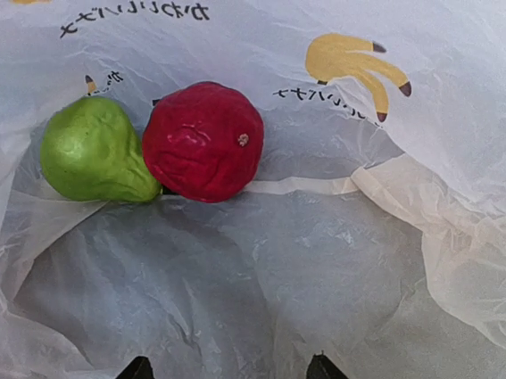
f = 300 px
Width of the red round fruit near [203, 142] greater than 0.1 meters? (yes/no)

No

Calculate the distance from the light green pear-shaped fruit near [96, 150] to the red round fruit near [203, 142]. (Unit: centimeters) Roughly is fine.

7 centimeters

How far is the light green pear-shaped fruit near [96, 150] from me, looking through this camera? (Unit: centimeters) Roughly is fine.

16 centimeters

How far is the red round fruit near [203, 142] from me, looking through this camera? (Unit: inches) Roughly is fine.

6 inches

